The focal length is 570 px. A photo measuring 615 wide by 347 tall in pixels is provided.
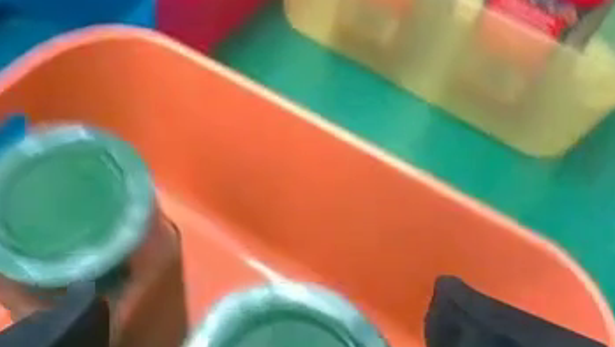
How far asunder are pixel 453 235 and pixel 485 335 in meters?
0.10

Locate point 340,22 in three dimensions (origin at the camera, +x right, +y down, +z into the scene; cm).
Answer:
(1.6, -7.9, 31.2)

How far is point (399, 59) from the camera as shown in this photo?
30.8 centimetres

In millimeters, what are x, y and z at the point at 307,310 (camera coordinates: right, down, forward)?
(0, 28, 117)

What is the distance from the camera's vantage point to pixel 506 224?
6.93 inches

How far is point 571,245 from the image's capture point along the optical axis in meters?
0.28

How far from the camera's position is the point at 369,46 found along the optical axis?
31.3 cm

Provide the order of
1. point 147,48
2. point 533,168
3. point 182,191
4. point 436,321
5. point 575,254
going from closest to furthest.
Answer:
point 436,321
point 147,48
point 182,191
point 575,254
point 533,168

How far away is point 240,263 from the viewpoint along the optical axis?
0.24 m

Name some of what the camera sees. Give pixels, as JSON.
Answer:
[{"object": "orange tray", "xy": [473, 284]}]

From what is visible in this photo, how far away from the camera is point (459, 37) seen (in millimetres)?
277

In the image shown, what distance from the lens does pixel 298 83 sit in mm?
316

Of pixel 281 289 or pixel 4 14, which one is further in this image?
pixel 4 14

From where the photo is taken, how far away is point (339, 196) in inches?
8.03

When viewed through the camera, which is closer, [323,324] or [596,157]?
[323,324]

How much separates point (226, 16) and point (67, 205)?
0.698 feet

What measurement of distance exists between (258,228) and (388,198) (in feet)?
0.22

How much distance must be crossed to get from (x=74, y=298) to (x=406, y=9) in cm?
23.3
